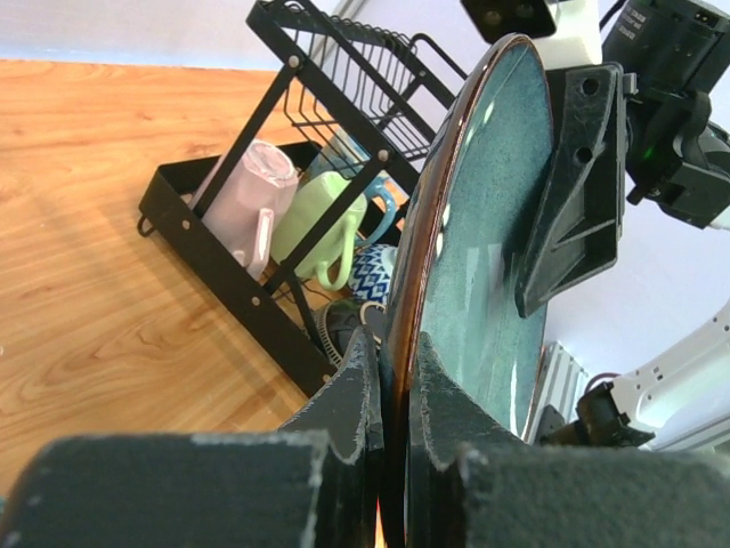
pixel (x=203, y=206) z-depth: 18 inches
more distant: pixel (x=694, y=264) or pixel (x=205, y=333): pixel (x=694, y=264)
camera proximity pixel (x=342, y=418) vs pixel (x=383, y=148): pixel (x=342, y=418)
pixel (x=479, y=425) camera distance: 3 inches
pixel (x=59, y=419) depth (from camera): 14 inches
